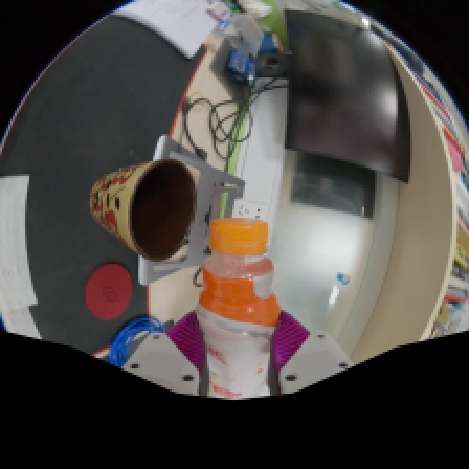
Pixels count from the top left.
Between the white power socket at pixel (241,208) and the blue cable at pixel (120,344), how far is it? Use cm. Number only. 39.0
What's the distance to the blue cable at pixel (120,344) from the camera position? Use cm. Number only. 20.7
